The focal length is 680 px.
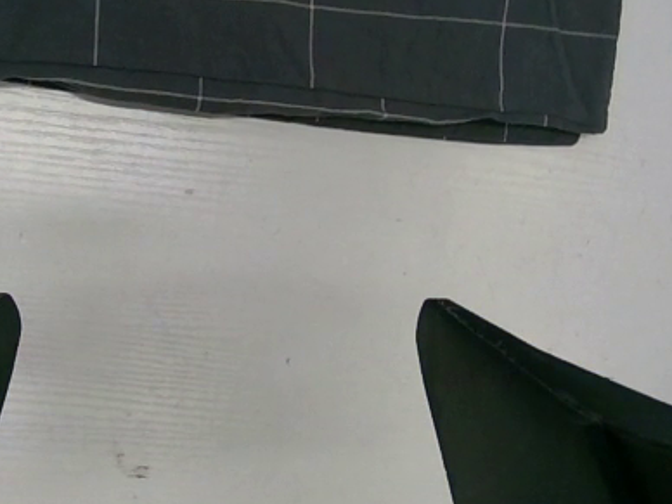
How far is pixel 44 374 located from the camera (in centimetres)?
28.3

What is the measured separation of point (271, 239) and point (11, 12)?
5.79 inches

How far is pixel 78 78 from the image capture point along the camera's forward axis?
26.6 centimetres

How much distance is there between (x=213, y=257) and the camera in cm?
30.4

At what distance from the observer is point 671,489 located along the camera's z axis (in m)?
0.067

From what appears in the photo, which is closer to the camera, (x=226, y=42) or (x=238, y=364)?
(x=226, y=42)

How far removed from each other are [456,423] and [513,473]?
0.026 meters

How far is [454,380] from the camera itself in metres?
0.129

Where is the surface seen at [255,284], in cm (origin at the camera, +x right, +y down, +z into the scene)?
(-3.8, 1.5, 31.3)

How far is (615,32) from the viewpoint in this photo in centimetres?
36.2

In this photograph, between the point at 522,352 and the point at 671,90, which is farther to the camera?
the point at 671,90

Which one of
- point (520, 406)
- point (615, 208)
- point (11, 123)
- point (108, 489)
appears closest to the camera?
point (520, 406)

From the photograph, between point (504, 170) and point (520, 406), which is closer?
point (520, 406)

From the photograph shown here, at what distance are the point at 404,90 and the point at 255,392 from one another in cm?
15.7

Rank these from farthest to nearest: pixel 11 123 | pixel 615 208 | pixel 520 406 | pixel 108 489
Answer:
pixel 615 208 → pixel 108 489 → pixel 11 123 → pixel 520 406

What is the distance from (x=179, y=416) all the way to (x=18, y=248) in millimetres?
105

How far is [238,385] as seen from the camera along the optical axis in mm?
315

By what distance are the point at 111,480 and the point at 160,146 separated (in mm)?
152

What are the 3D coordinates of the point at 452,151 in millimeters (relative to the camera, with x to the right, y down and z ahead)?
(56, -49, 342)

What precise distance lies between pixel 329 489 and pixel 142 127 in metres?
0.195

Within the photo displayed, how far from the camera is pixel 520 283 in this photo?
14.30 inches

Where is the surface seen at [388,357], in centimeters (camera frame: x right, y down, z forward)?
(2.5, 5.2, 34.1)

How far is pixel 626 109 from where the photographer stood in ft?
1.231
